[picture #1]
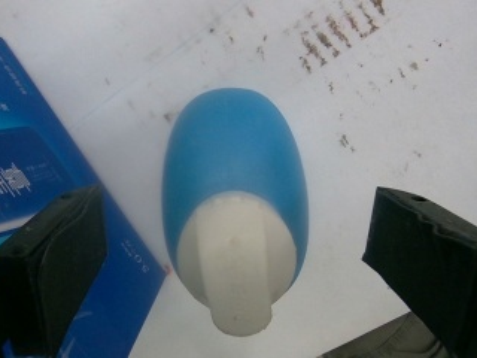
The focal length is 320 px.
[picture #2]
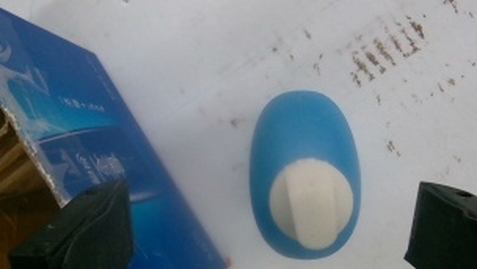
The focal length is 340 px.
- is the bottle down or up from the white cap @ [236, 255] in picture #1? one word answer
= up
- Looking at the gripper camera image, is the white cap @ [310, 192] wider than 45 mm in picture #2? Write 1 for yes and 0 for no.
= 0
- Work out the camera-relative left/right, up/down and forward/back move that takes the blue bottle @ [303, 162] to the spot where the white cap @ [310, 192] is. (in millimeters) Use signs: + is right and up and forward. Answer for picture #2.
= [+1, -11, -9]
